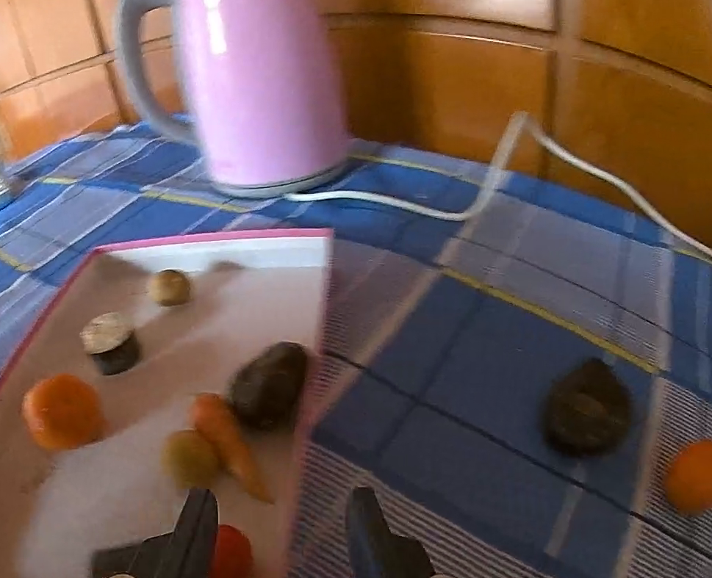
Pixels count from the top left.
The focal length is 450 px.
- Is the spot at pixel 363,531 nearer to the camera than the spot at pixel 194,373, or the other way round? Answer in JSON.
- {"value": "spot at pixel 363,531"}
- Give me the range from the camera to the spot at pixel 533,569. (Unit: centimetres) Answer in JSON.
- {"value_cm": 15}
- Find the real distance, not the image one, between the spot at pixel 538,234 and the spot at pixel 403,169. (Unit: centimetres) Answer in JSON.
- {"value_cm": 16}
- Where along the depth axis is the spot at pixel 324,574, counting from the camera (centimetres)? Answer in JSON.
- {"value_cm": 15}
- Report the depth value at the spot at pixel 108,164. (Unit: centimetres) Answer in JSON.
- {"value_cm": 59}
